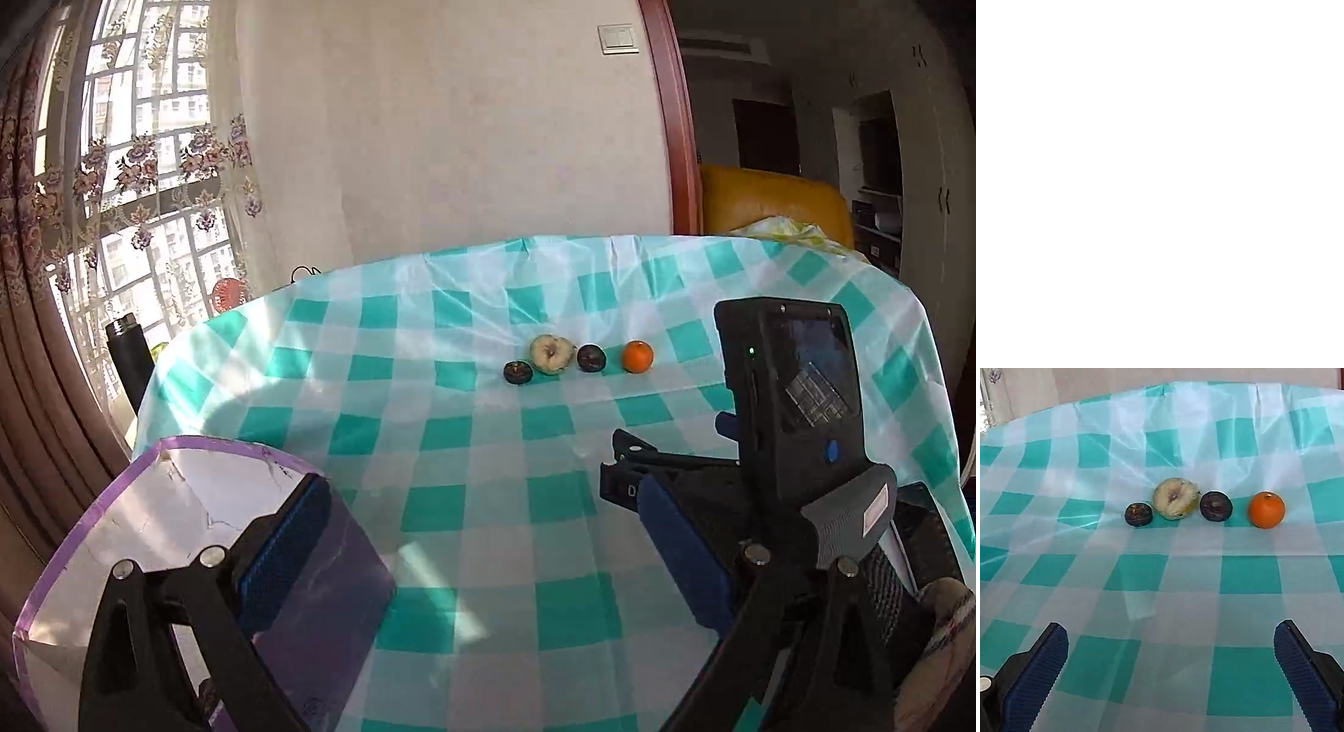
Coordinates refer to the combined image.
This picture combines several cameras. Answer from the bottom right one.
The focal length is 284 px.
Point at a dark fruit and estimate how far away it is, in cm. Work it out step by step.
Location: (1138, 514)
Endpoints: (1124, 514), (1153, 514)
Apparent span = 1153 - 1124 = 29 px
Physical span ≈ 3.8 cm
Depth = focal length · physical span / apparent span = 284 · 3.8 / 29 = 37.2 cm
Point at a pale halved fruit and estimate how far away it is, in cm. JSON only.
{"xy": [1174, 504], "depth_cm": 35.8}
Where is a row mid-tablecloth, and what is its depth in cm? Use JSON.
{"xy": [1243, 594], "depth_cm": 24.6}
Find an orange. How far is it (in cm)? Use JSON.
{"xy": [1266, 509], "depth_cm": 31.1}
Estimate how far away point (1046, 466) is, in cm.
42.4
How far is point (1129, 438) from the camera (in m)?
0.41
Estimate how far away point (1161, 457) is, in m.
0.41
